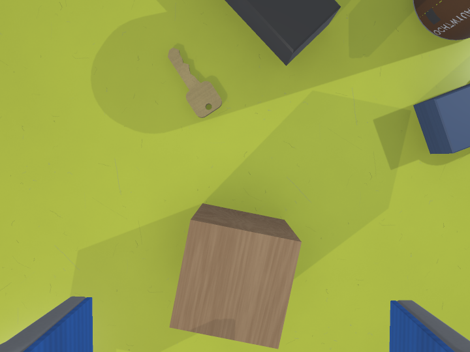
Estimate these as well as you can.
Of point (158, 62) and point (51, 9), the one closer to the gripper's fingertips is point (158, 62).
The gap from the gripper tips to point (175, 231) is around 4 inches.
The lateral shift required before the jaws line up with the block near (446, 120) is 4 inches right.
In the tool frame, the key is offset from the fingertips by 1 inch left, 4 inches up and 3 inches forward.
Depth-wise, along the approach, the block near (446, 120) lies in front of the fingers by 3 inches.
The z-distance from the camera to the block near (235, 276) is 6 inches.
